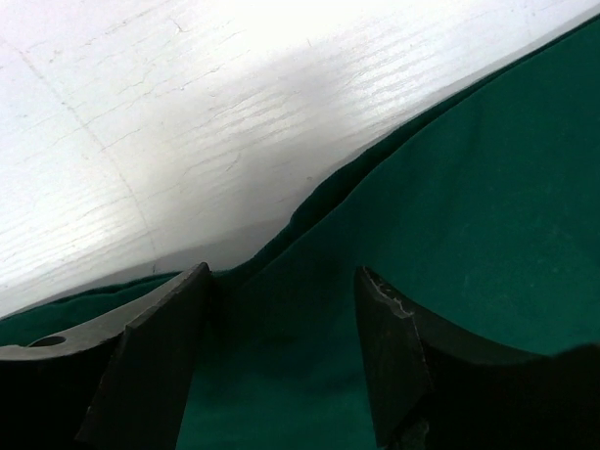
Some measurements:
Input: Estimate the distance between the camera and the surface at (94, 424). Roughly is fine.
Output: It's roughly 3 inches from the lens.
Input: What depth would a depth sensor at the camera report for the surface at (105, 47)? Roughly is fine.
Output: 7 inches, roughly.
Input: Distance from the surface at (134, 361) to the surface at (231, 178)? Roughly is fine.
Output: It's about 4 inches.
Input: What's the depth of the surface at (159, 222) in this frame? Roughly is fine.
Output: The depth is 7 inches.
